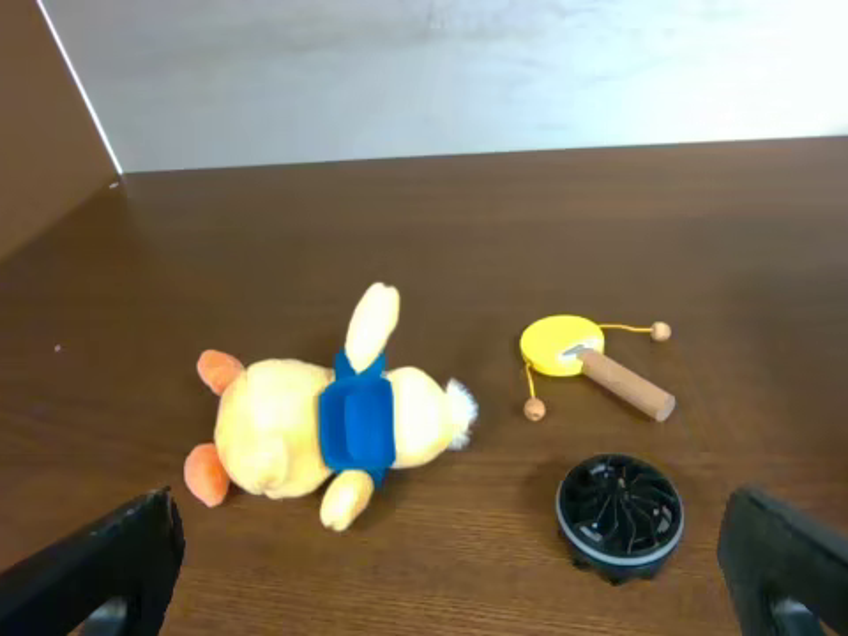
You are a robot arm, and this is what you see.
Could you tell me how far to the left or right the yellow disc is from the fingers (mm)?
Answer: Right: 61 mm.
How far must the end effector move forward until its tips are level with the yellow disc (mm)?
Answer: 237 mm.
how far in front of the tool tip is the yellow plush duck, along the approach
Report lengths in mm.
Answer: 144 mm.
